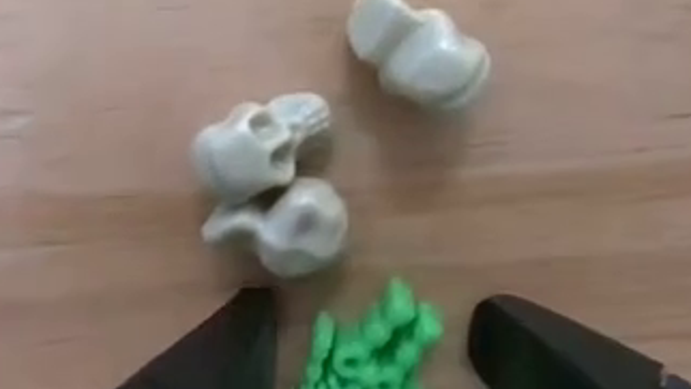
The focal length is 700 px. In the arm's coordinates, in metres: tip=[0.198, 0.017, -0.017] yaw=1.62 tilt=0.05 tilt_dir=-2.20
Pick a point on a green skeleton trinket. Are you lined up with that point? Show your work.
Green skeleton trinket: at (359, 375)
Spot straight below the gripper: (391, 310)
Error right in the image: about -0.005 m
Error up in the image: about -0.005 m
Image right, in the arm's axes = (cos(yaw), sin(yaw)) = (cos(1.62), sin(1.62)) = (-0.049, 0.999)
Image up, in the arm's axes = (-sin(yaw), cos(yaw)) = (-0.999, -0.049)
Move = error right * image right + error up * image up = -0.005 * (-0.049, 0.999) + (-0.005) * (-0.999, -0.049) = (0.005, -0.005) m
Target = tip + move = (0.198, 0.017) + (0.005, -0.005) = (0.203, 0.012) m
Distance to move = sqrt(0.005^2 + (-0.005)^2) = 0.007 m
Lined up (within 0.02 m)? 0.007 < 0.02, so yes
